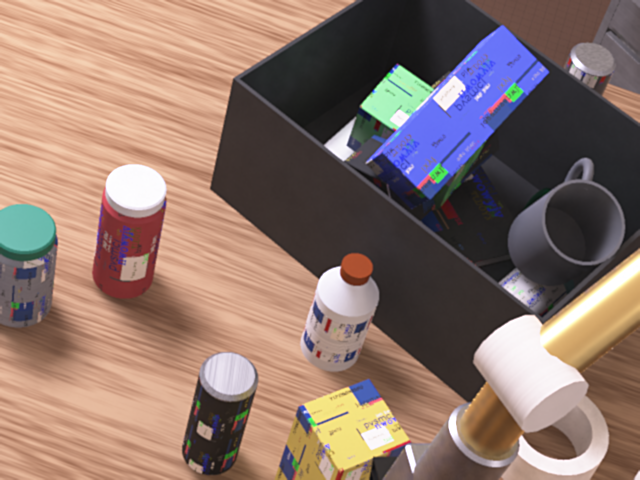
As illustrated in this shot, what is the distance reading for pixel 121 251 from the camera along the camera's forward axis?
4.994 feet

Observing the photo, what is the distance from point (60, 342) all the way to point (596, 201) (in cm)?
54.8

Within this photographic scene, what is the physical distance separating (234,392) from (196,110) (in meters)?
0.49

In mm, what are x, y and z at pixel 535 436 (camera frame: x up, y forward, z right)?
(-198, 1576, 217)

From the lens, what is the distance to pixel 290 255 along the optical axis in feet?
5.46

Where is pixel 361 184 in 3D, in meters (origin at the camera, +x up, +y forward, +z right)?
(0.054, 1.524, 0.040)

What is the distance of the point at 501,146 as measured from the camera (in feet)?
5.91

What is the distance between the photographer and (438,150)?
154.4cm

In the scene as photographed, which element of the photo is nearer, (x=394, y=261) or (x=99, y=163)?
(x=394, y=261)

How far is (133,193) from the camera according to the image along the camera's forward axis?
1488 millimetres

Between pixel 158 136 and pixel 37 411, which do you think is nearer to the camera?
pixel 37 411

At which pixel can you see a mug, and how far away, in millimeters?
(570, 226), 1619 millimeters

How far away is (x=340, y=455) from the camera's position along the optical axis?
50.67 inches

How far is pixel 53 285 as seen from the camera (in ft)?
5.03

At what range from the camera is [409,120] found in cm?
157.0

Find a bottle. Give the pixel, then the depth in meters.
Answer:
(340,314), 1.508 meters

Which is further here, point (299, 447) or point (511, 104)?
point (511, 104)

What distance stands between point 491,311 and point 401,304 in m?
0.12

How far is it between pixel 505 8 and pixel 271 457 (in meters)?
1.66
